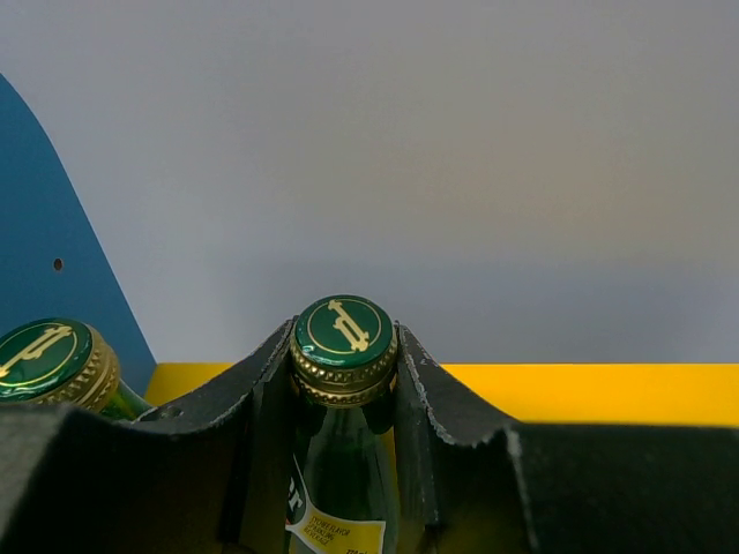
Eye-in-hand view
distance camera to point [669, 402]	31.5 centimetres.
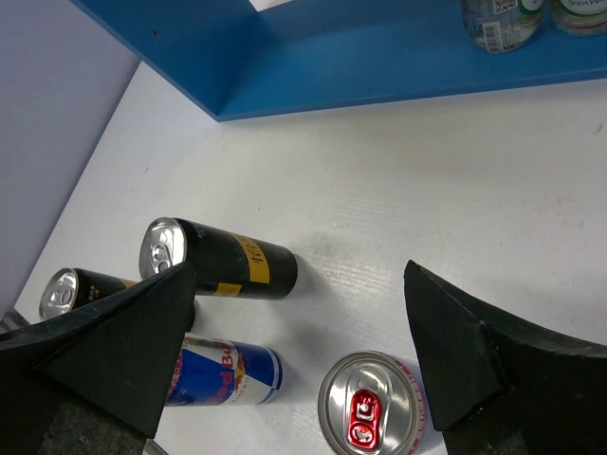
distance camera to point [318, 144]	43.5 centimetres.
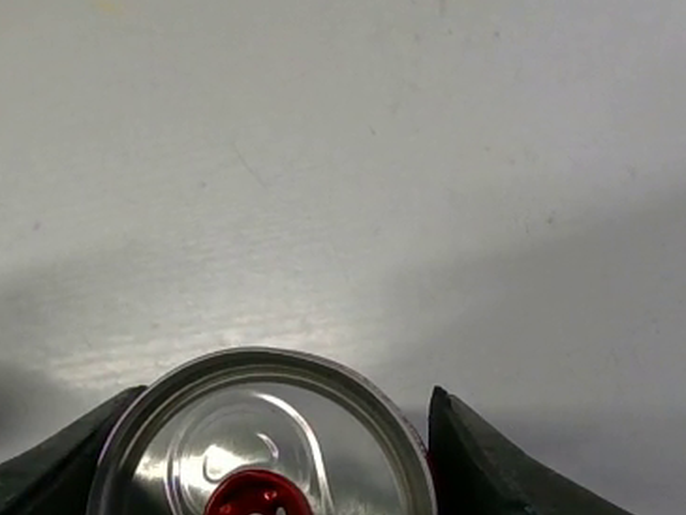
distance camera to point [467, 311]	25.4 centimetres.
